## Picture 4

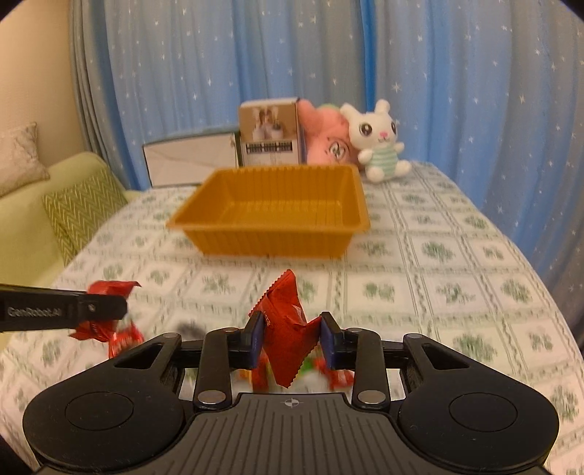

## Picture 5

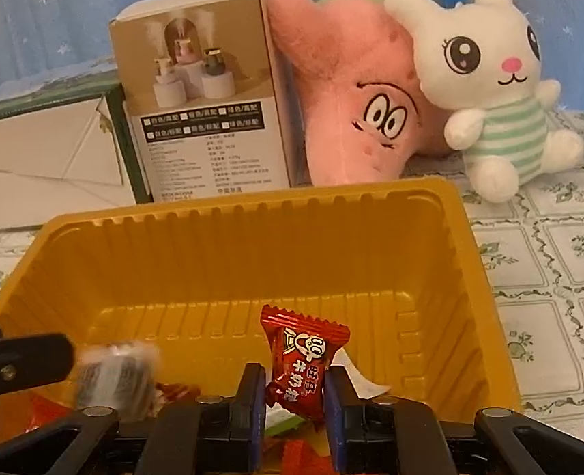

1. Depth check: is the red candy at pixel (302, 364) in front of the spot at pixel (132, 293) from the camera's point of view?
Yes.
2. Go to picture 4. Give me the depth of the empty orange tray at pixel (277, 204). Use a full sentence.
The distance between the lens and the empty orange tray at pixel (277, 204) is 50 cm.
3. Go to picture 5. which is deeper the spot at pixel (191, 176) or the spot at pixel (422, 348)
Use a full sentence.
When the spot at pixel (191, 176) and the spot at pixel (422, 348) are compared by camera distance, the farther is the spot at pixel (191, 176).
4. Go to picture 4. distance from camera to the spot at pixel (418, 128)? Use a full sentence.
The z-distance from the camera to the spot at pixel (418, 128) is 67 cm.
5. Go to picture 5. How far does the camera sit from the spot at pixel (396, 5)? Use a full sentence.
The depth at the spot at pixel (396, 5) is 38 cm.
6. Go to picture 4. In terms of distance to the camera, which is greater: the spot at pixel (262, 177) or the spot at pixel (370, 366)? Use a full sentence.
Between the spot at pixel (370, 366) and the spot at pixel (262, 177), the one that lies farther from the camera is the spot at pixel (262, 177).
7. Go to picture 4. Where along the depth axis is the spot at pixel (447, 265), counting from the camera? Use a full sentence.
The spot at pixel (447, 265) appears at a camera distance of 34 cm.
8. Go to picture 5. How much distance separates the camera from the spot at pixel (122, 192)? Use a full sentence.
By my estimate, the spot at pixel (122, 192) is 45 cm from the camera.
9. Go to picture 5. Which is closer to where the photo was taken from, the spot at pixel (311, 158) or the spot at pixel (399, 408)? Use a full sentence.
In the comparison between the spot at pixel (311, 158) and the spot at pixel (399, 408), the closer to the camera is the spot at pixel (399, 408).
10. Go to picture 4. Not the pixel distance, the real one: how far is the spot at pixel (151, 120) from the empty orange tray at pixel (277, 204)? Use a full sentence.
The real-world distance between the spot at pixel (151, 120) and the empty orange tray at pixel (277, 204) is approximately 99 cm.
